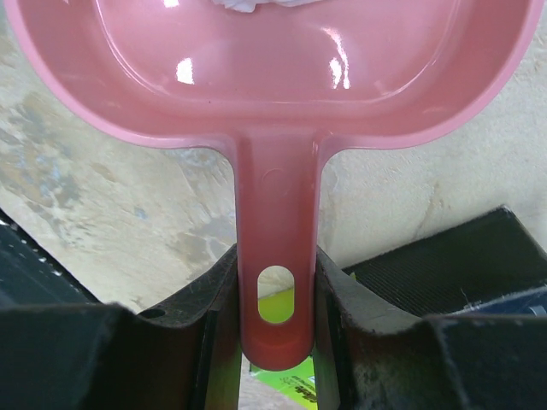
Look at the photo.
Check: the spot at (28,259) nearer than 0.5 m to camera? (Y/N) Answer: Y.
Check: the spot at (277,256) nearer than 0.07 m to camera? (Y/N) Answer: N.
Check: the spot at (407,108) nearer than 0.2 m to camera? (Y/N) Answer: Y.
Check: the spot at (432,67) nearer than 0.3 m to camera? (Y/N) Answer: Y.
Check: the spot at (60,149) nearer than 0.07 m to camera? (Y/N) Answer: N.
Check: the spot at (25,283) nearer than 0.13 m to camera? (Y/N) Answer: N.
What's the range from the camera to the spot at (214,394)? Answer: 0.082 m.
